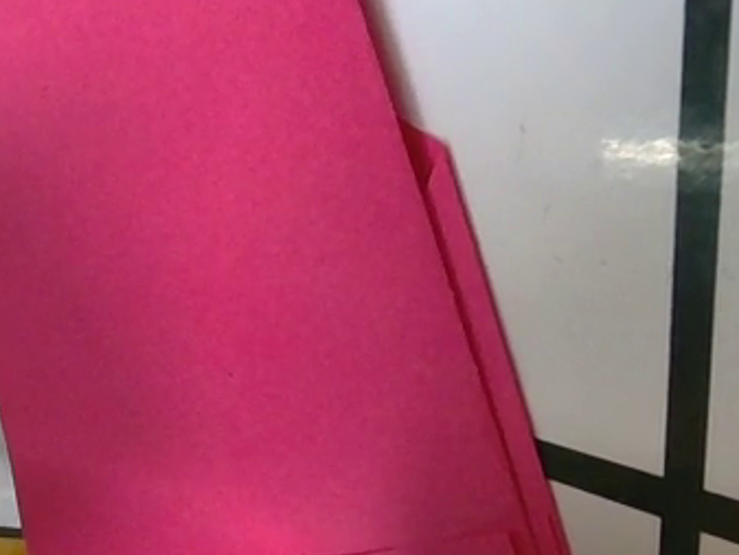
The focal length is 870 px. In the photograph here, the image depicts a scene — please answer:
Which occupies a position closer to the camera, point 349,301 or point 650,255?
point 650,255

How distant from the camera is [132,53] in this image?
115mm

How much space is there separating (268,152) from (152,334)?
0.111 ft

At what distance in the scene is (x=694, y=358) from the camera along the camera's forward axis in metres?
0.073

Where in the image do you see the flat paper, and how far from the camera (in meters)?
[215, 266], 0.109 meters

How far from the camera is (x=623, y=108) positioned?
75 millimetres

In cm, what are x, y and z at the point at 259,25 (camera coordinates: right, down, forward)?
(-1.2, -2.8, 10.1)

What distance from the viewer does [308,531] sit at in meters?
0.104

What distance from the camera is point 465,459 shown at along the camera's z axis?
3.52 inches

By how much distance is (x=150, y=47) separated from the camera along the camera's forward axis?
0.113 m

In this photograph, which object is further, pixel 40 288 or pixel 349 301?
pixel 40 288

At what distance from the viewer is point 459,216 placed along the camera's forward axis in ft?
0.293

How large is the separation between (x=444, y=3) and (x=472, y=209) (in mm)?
21

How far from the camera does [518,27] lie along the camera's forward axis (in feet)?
0.272

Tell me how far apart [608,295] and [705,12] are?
0.080ft

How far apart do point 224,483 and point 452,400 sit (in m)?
0.039

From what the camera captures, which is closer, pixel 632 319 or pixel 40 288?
pixel 632 319

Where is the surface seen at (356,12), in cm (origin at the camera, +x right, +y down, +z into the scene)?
(-0.1, -2.8, 9.4)
